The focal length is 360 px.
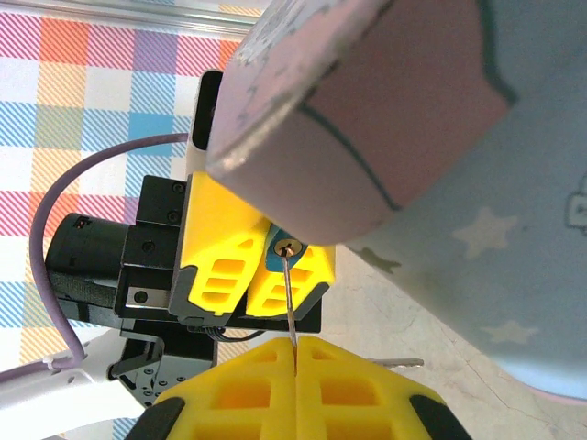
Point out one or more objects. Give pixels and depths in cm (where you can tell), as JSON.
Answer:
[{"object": "thin key", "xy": [289, 303]}, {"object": "padlock", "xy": [282, 252], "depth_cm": 10.8}]

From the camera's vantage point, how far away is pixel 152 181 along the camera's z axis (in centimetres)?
17.4

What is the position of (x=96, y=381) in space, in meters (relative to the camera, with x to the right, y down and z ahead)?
(-0.141, 0.118, 0.262)

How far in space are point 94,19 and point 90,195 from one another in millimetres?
364

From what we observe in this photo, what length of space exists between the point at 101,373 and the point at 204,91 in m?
0.219

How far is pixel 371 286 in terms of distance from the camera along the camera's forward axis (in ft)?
1.056

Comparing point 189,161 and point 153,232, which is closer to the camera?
point 153,232

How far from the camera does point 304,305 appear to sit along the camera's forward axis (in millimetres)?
148

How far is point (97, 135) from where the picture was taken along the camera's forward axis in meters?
0.730

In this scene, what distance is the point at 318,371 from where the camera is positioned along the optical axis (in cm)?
7.3

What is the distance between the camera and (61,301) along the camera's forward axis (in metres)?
0.236

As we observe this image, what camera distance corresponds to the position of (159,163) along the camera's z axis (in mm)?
747

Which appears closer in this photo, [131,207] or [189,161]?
[189,161]

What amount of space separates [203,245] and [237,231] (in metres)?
0.013

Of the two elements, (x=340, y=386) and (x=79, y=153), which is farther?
(x=79, y=153)

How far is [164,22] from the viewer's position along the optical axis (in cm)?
74.3

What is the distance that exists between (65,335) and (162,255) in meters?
0.136

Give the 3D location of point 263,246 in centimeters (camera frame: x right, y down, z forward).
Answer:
(-0.8, 0.8, 11.4)
